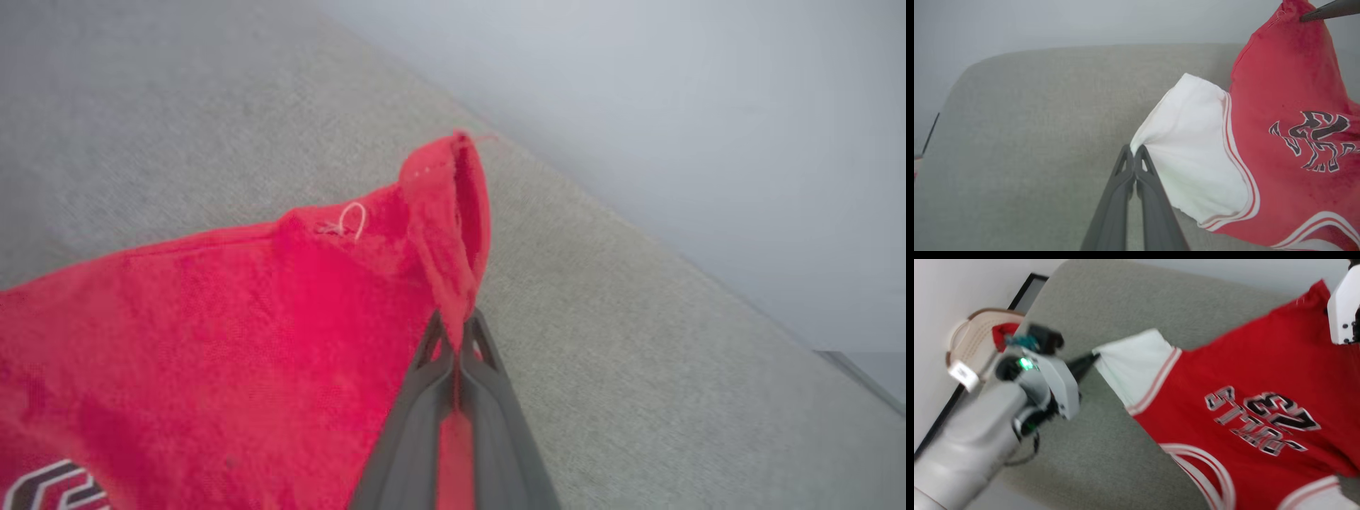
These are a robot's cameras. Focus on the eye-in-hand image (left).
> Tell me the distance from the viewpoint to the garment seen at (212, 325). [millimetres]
175 mm.
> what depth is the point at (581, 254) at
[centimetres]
20.7 cm.
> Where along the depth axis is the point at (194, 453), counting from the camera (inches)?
6.3 in.
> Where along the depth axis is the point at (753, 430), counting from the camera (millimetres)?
181 mm.
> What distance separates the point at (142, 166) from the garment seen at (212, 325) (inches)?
5.1 in.
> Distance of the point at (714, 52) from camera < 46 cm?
Yes.
